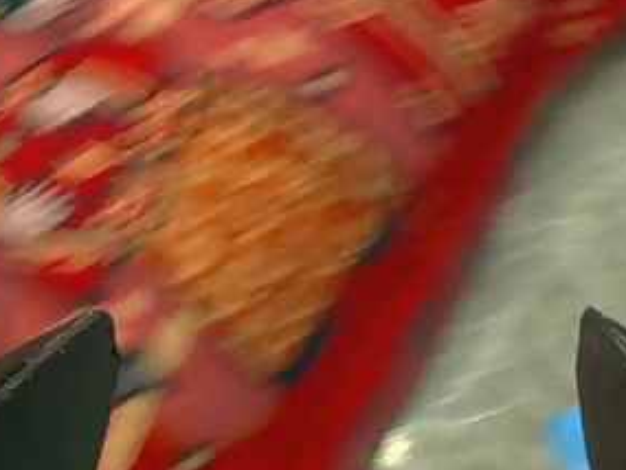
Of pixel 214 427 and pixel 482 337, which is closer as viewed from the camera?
pixel 214 427

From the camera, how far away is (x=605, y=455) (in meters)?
0.128

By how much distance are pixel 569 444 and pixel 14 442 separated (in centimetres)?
45.2

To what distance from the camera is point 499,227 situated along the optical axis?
573mm

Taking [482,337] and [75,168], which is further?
[482,337]

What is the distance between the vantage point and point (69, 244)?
0.397 metres

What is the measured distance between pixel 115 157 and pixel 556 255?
0.978 ft

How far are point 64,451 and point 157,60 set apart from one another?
32.3cm

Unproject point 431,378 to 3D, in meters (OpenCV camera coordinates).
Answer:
(0.075, 0.090, 0.539)

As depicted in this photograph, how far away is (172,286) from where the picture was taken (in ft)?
1.321

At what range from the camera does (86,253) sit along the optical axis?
0.397 metres

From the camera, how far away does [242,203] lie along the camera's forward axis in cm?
41.5

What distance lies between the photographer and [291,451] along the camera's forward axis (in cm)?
45.4

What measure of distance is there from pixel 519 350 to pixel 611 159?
5.99 inches

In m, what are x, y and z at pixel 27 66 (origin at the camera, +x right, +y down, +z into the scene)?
(-0.140, -0.083, 0.434)

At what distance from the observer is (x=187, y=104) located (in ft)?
1.372

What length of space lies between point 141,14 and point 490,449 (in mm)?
319

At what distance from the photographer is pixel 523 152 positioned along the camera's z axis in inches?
23.33

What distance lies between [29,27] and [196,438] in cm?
22.3

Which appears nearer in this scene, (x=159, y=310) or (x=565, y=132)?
(x=159, y=310)

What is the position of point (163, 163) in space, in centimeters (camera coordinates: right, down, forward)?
(-6.9, -3.4, 41.1)
